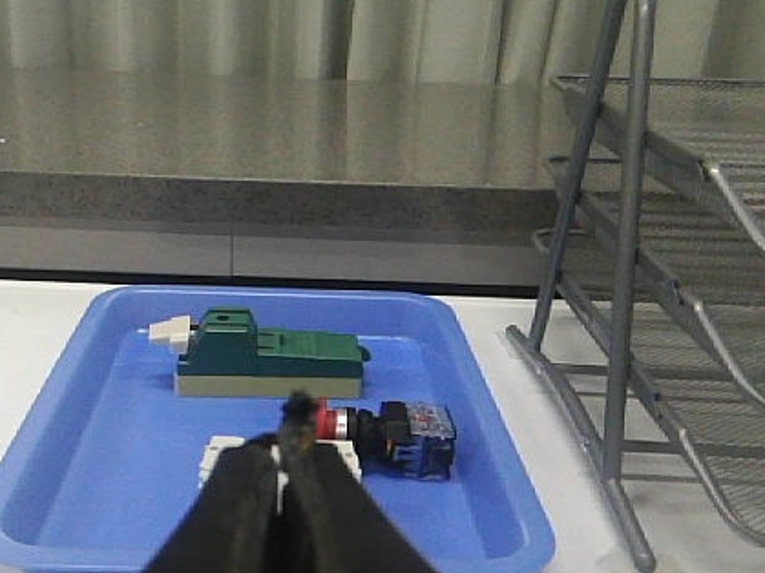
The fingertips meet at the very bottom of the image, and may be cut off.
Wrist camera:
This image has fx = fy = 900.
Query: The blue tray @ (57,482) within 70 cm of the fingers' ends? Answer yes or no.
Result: Yes.
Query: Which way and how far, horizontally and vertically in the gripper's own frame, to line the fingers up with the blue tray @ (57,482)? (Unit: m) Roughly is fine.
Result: 0.11 left / 0.17 down
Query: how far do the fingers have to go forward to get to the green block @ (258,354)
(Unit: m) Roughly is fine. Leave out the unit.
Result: 0.40
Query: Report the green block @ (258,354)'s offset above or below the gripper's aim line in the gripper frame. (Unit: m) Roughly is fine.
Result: 0.15 down
